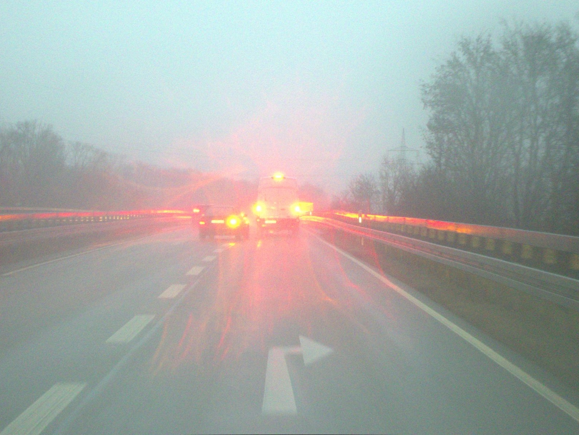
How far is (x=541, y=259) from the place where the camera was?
16282 mm

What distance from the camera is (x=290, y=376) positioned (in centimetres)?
1066

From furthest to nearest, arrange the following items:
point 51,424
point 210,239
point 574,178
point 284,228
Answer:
1. point 284,228
2. point 210,239
3. point 574,178
4. point 51,424

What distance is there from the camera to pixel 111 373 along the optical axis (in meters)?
10.5

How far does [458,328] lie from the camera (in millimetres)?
14564

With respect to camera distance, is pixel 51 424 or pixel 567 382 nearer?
pixel 51 424

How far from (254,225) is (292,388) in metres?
39.3

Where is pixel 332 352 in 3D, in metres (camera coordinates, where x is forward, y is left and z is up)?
(12.10, -0.42, -1.30)

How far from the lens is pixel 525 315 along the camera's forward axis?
1585 centimetres

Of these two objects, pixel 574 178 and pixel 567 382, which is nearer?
pixel 567 382

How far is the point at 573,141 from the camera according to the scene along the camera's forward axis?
99.6 feet

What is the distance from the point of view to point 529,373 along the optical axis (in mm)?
10901

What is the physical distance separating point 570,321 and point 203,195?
34.0 m

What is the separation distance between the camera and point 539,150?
117ft

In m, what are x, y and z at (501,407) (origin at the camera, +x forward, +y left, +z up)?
(9.24, -1.58, -1.40)

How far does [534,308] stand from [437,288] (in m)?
4.75

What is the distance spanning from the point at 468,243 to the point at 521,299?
13.0 feet

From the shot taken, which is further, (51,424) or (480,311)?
(480,311)

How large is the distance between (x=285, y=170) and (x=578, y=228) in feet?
85.0

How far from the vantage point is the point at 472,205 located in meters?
42.5

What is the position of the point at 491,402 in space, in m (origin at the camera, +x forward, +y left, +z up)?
(9.24, -1.50, -1.36)

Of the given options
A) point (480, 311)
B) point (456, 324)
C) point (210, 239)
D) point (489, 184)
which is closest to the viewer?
point (456, 324)

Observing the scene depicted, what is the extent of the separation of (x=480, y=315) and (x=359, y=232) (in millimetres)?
25766
